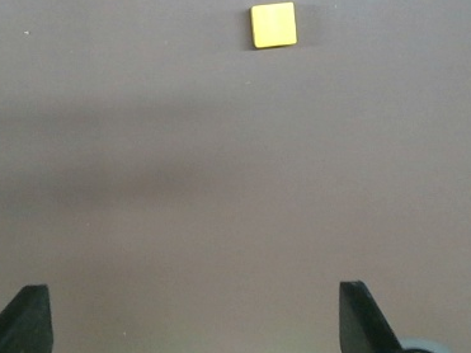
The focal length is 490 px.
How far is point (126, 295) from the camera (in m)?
0.715
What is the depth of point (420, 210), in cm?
68.1
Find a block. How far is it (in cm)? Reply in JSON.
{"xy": [273, 26], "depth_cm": 60.0}
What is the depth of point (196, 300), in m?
0.714
